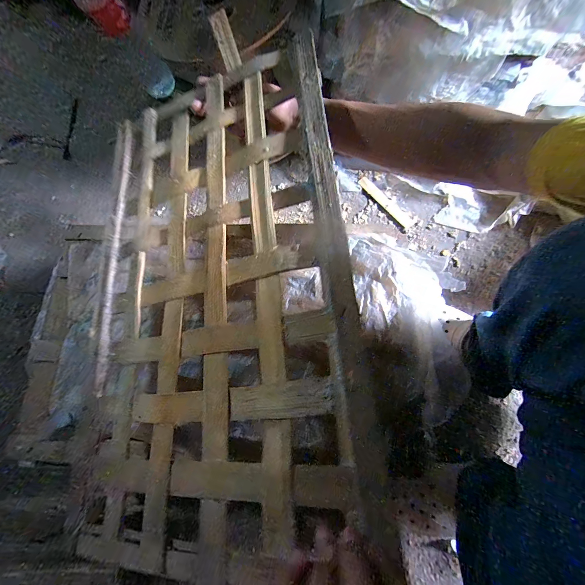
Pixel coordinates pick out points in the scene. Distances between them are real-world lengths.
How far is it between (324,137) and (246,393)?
0.274m

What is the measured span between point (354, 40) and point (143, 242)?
43.4cm

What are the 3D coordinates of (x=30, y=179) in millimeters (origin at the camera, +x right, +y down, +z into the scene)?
(-686, -296, 714)

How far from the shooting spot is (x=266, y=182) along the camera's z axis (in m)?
0.303

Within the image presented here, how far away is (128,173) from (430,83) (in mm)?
496

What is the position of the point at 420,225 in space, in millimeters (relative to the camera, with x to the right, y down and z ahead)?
(282, -147, 600)

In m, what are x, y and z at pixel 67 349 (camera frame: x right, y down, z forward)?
(-0.333, 0.084, 0.404)

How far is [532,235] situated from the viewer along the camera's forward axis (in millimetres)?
580

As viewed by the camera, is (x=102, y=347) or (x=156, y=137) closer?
(x=102, y=347)

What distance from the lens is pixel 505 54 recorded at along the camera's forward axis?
1.320 ft

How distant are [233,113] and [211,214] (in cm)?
14.2

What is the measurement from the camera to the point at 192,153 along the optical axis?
367 mm

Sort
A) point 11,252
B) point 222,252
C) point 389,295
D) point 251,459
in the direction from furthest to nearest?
point 11,252 → point 389,295 → point 222,252 → point 251,459

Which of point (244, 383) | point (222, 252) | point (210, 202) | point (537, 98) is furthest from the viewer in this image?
point (537, 98)

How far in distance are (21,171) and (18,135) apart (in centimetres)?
13.2

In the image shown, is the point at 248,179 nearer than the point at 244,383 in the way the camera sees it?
No

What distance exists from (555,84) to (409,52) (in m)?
0.466

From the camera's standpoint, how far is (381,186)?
63.0 cm

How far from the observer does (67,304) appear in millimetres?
421

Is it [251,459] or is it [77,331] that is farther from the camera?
[77,331]

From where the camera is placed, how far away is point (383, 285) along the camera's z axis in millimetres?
405

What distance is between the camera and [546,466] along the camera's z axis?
0.402 meters

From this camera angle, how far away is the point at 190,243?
323mm
